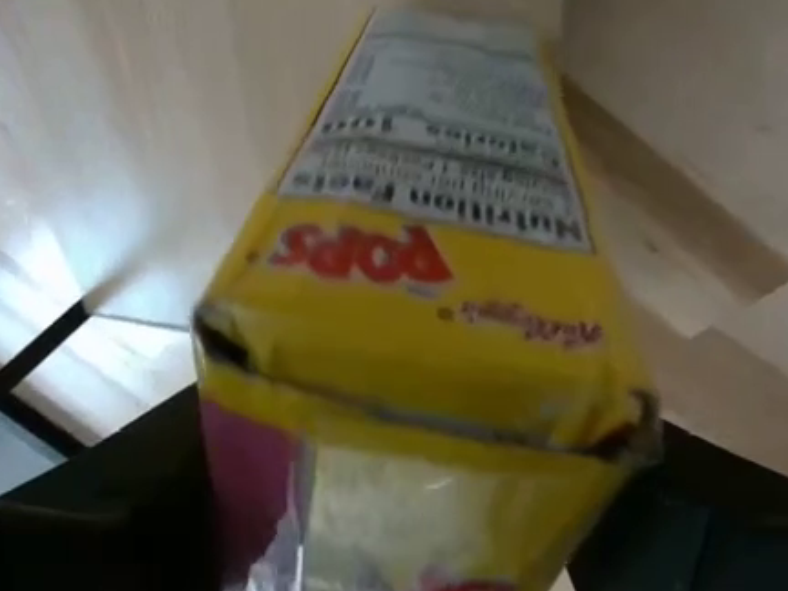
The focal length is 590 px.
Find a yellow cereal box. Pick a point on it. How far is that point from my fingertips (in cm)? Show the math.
Where the fingertips would meet: at (394, 387), depth: about 11.0 cm
Yellow cereal box: at (427, 387), depth: about 5.6 cm
Ahead = object depth - fingertip depth = 5.6 - 11.0 = -5.4 cm
Right of the fingertips: about -0.2 cm
Down from the fingertips: about -0.9 cm
Distance = sqrt(ahead^2 + right^2 + down^2) = sqrt((-5.4)^2 + (-0.2)^2 + (-0.9)^2) = 5.5 cm
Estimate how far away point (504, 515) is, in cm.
5.9
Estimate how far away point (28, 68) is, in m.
0.200
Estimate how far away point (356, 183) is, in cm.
7.6
